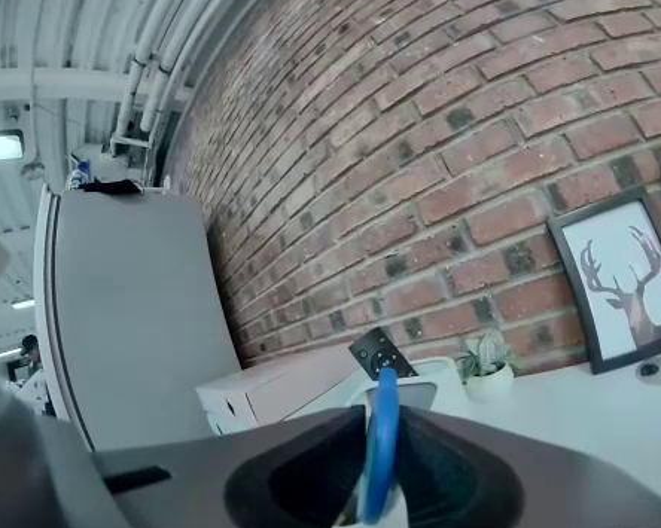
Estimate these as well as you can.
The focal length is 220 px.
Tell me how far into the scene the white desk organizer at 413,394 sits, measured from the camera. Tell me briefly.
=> It's roughly 16.2 cm from the lens.
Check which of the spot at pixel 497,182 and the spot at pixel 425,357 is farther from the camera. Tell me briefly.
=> The spot at pixel 425,357 lies farther out.
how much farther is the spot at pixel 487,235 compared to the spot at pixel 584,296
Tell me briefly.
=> Roughly 11.2 cm.
